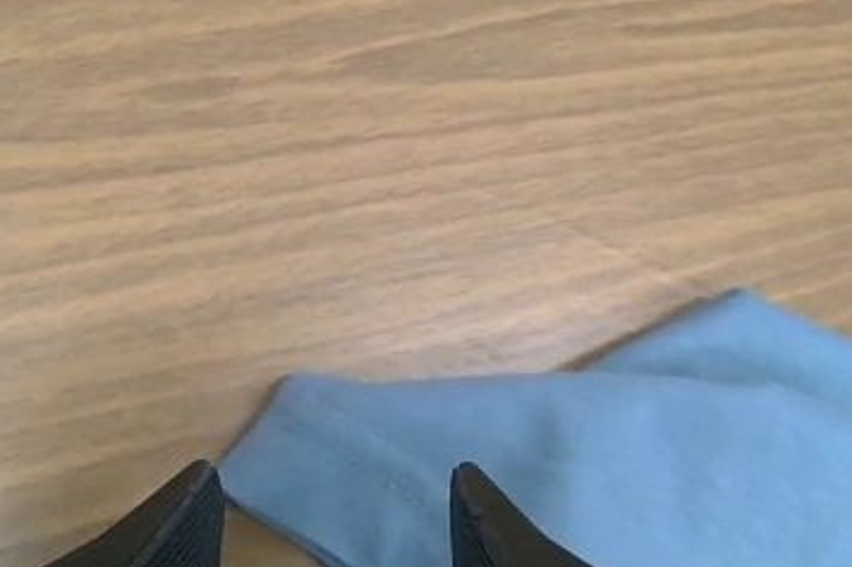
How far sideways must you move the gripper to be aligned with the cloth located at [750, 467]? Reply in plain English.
Lining my fingers up with the cloth located at [750, 467] takes a sideways move of 8.3 cm to the right.
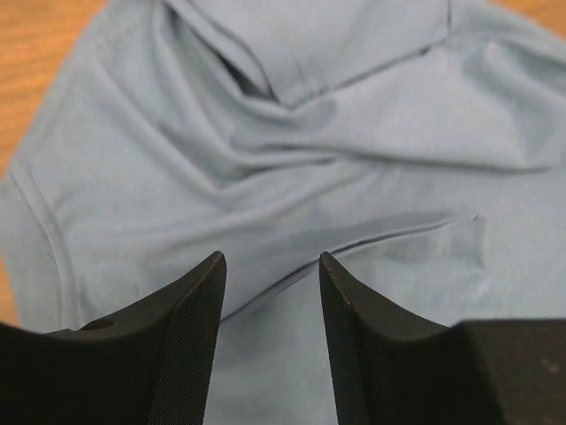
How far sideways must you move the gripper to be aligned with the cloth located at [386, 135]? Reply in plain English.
Lining my fingers up with the cloth located at [386, 135] takes a sideways move of 6.3 cm to the right.
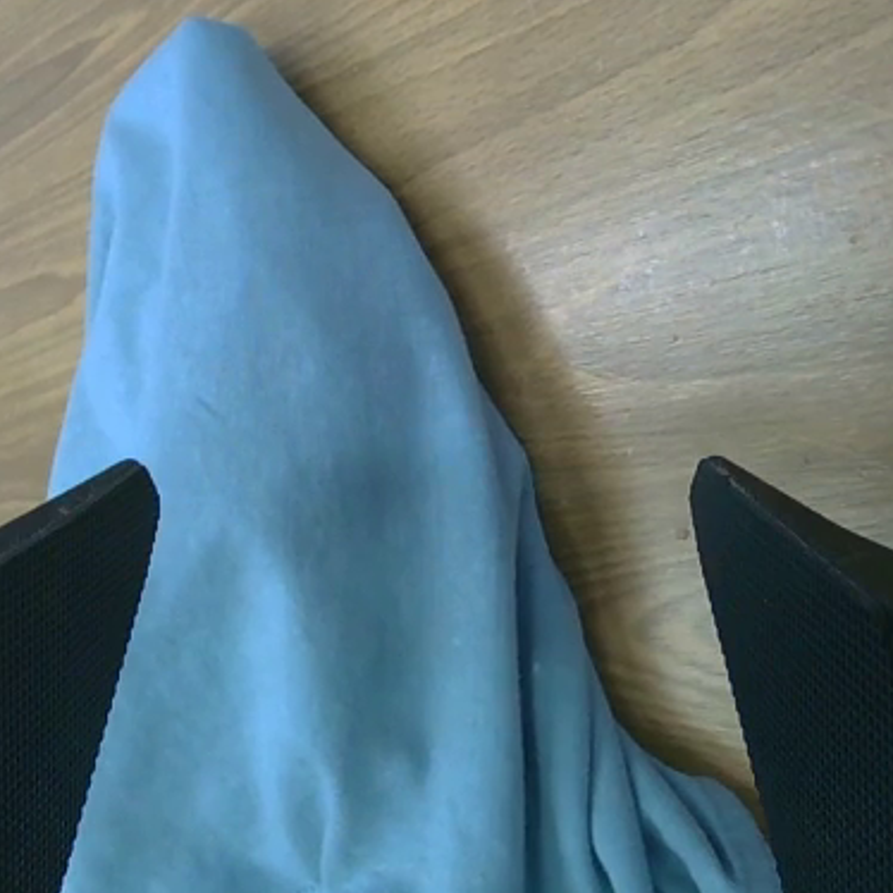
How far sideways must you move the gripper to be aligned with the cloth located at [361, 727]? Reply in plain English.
Lining my fingers up with the cloth located at [361, 727] takes a sideways move of 1.5 cm to the left.
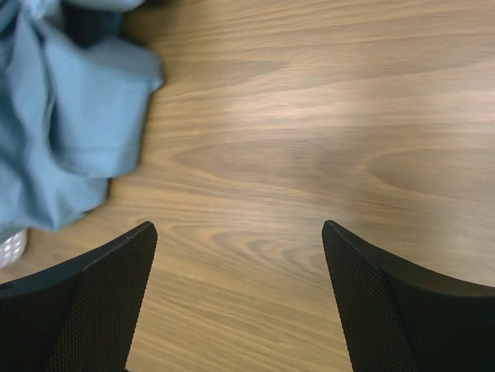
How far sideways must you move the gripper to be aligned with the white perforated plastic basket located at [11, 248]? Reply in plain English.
Lining my fingers up with the white perforated plastic basket located at [11, 248] takes a sideways move of 29.4 cm to the left.
